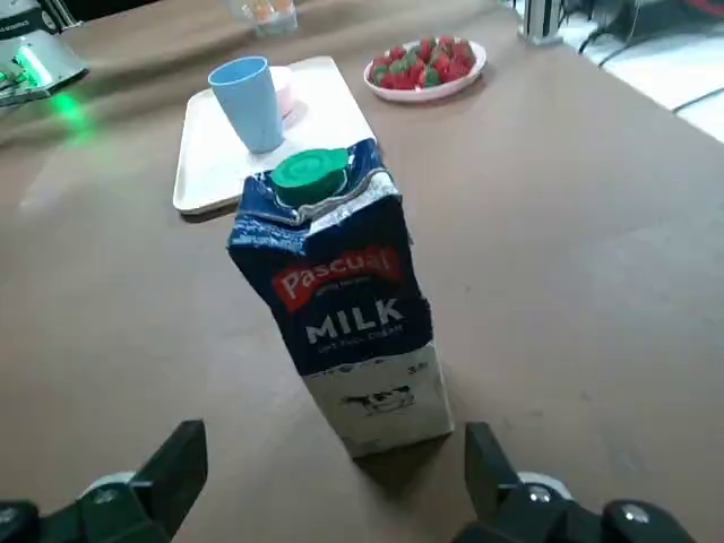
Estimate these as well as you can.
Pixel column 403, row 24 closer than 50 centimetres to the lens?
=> nope
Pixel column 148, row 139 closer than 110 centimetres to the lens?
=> yep
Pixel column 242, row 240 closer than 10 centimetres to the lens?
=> nope
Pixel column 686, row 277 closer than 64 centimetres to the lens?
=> yep
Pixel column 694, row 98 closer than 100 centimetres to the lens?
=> yep
